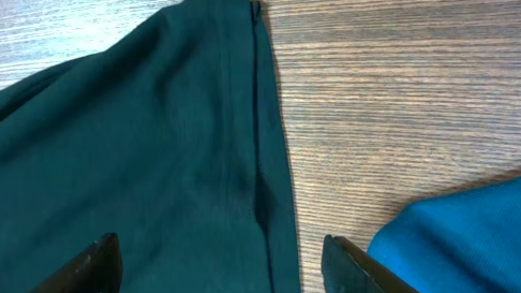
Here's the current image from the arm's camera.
To move the blue fabric located at column 476, row 244 closer to the middle of the picture, which way would it have to go, left or right?
=> left
If I poke the blue fabric located at column 476, row 244 on its right side, will it slide toward the centre of the photo?
=> yes
